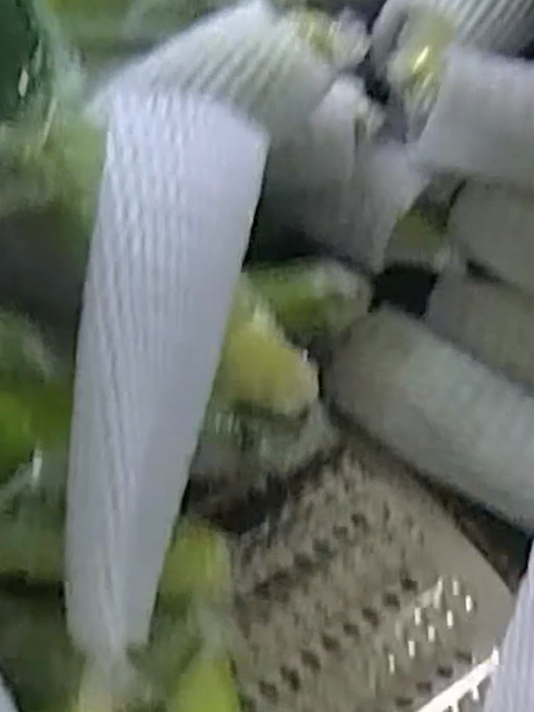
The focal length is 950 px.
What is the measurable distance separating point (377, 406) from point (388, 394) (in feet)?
0.051

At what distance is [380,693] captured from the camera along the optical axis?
50.8cm

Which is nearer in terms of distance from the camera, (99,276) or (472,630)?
(99,276)

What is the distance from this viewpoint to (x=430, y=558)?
54.1cm

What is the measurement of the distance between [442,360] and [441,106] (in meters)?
0.141

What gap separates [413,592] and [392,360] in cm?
13.1

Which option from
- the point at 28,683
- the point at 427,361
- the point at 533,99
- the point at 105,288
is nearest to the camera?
the point at 105,288

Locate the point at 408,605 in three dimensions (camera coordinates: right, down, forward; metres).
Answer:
(0.079, 0.138, 0.529)

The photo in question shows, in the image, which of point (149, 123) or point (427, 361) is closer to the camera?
point (149, 123)

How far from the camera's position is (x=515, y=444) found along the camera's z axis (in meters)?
0.508

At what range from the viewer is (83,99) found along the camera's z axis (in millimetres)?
456

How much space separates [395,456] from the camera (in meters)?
0.565

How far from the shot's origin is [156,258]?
0.358 metres

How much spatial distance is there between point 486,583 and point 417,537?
0.148ft

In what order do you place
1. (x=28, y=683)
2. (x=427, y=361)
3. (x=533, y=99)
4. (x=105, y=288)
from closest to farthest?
(x=105, y=288)
(x=28, y=683)
(x=533, y=99)
(x=427, y=361)

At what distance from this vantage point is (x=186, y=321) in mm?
362

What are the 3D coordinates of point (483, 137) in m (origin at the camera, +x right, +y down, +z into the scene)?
(0.113, -0.115, 0.492)

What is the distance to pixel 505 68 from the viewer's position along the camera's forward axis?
0.484m

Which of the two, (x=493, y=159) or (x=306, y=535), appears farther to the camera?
(x=306, y=535)

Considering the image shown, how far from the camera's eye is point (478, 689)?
51.0 centimetres

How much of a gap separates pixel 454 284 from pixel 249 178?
0.194m

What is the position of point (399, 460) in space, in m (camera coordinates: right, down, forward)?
(0.079, 0.062, 0.564)

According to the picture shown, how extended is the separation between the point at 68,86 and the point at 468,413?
268 mm
